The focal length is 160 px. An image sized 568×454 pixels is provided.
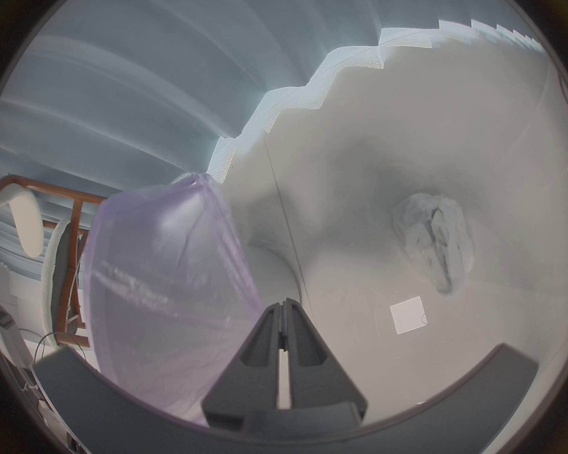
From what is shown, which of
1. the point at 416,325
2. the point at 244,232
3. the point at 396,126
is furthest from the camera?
the point at 244,232

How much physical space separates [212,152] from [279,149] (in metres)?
0.254

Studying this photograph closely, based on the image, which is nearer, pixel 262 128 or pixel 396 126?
pixel 396 126

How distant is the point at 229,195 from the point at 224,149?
0.199 m

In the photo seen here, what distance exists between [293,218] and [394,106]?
270 millimetres

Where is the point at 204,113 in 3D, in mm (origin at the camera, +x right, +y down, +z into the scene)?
(-182, -259, 289)

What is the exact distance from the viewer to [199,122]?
1.192ft

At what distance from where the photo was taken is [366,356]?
0.518ft

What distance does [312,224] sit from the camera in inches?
9.94

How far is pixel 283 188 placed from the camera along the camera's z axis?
0.301 meters

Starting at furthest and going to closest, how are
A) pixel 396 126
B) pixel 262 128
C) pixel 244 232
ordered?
pixel 262 128 > pixel 244 232 > pixel 396 126

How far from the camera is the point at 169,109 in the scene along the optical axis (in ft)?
0.954

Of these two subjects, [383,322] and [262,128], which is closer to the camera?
[383,322]

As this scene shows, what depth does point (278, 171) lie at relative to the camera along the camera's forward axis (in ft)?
1.046

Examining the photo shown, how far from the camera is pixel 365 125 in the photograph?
0.222 metres

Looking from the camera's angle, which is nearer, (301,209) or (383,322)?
(383,322)

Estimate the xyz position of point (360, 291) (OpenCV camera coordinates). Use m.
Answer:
(0.102, 0.085, 0.188)

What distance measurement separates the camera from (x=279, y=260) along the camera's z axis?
0.264 m

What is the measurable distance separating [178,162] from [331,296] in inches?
19.47

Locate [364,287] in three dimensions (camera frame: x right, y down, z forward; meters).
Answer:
(0.105, 0.080, 0.187)

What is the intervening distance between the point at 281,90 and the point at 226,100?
0.188m

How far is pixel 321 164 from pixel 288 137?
0.403 feet

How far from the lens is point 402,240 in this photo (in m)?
0.164
